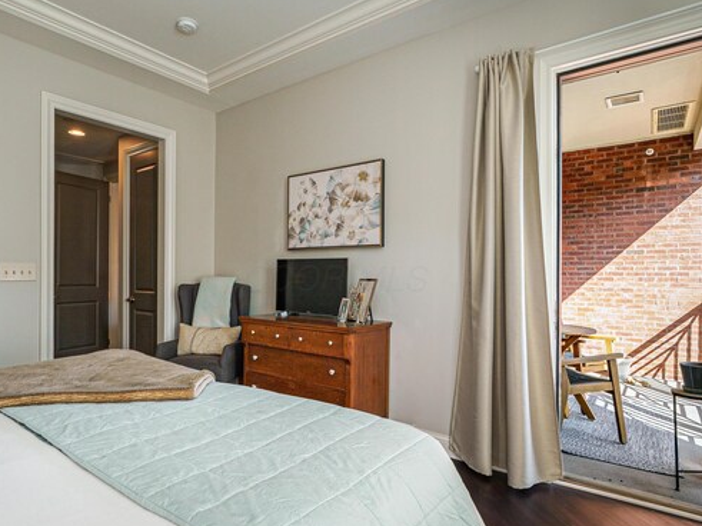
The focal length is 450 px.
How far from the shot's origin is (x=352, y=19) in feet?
9.25

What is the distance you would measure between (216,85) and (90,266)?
101 inches

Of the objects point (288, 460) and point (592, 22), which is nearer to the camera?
point (288, 460)

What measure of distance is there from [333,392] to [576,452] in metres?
1.58

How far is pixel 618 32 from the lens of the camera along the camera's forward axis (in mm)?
2258

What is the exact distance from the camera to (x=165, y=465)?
973 millimetres

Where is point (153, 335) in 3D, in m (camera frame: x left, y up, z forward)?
(1.80, -0.66, 3.98)

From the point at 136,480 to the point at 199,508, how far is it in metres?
0.19

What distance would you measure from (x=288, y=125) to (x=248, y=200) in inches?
28.9

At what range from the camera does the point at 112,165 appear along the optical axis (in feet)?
19.3

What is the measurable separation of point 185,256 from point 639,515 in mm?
3575

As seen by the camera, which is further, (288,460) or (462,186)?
(462,186)

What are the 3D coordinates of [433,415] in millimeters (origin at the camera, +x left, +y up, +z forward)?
(-516, -954, 2779)

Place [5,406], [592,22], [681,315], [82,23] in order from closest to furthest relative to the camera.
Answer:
[5,406]
[592,22]
[82,23]
[681,315]

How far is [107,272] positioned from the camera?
495 cm

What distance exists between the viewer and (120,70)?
3361 millimetres

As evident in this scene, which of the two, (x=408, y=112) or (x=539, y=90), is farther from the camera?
(x=408, y=112)

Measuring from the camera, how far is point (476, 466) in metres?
2.43

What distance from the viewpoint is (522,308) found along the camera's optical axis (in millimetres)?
2352

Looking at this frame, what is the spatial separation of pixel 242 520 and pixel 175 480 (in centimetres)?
22

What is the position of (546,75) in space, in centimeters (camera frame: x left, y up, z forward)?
(-104, 100, 246)

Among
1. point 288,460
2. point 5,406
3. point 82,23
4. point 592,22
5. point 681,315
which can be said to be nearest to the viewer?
point 288,460

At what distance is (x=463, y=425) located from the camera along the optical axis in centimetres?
255
